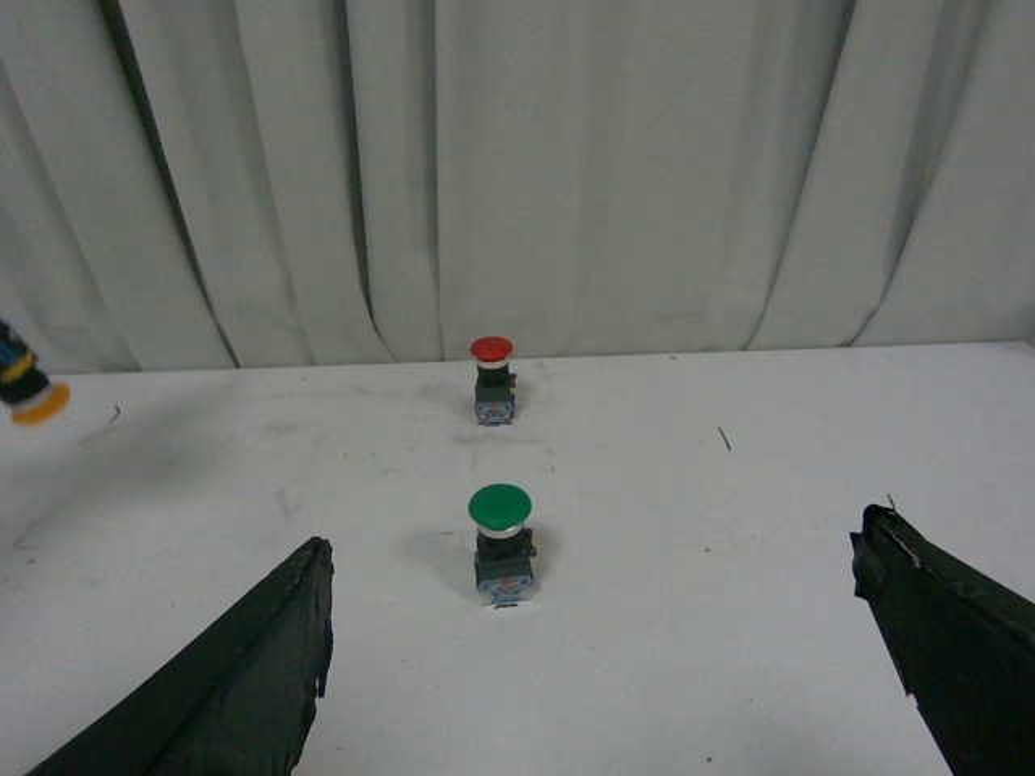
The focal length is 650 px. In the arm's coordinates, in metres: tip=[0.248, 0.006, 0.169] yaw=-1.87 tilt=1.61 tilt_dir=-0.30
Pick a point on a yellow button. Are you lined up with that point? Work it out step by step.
Yellow button: pixel (29, 393)
Where the gripper would land if it went straight down: below the picture
Offset right in the picture: about -0.313 m
Offset up in the picture: about 0.268 m
Picture right, in the arm's axes = (cos(yaw), sin(yaw)) = (cos(-1.87), sin(-1.87)) = (-0.295, -0.956)
Picture up, in the arm's axes = (-sin(yaw), cos(yaw)) = (0.956, -0.295)
Move = offset right * picture right + offset up * picture up = -0.313 * (-0.295, -0.956) + 0.268 * (0.956, -0.295) = (0.349, 0.220) m
New position = tip + move = (0.248, 0.006) + (0.349, 0.220) = (0.597, 0.226) m
Distance to move = sqrt(0.349^2 + 0.220^2) = 0.413 m
Lined up (within 0.02 m)? 0.413 >= 0.02, so no
